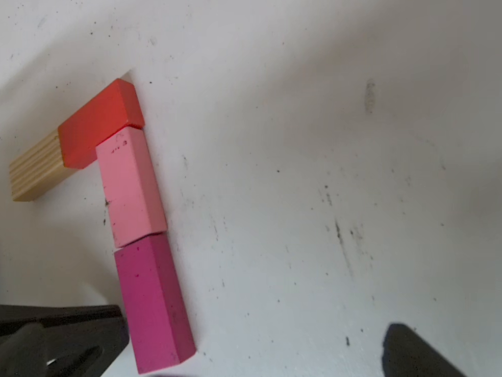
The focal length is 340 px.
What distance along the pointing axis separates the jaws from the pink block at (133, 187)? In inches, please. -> 4.2 in.
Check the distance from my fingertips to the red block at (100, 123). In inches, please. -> 6.1 in.
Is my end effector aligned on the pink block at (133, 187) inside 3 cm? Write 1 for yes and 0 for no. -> 0
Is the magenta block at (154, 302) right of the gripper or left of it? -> Left.
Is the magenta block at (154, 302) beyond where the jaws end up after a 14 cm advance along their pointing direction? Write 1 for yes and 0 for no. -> 0
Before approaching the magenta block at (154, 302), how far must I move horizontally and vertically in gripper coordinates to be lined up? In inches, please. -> 1.1 in to the left, 2.3 in down.
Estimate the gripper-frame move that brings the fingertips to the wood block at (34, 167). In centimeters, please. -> 12.7 cm to the left, 3.1 cm down, 15.4 cm forward.
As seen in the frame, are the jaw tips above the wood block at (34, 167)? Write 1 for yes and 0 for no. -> 0.
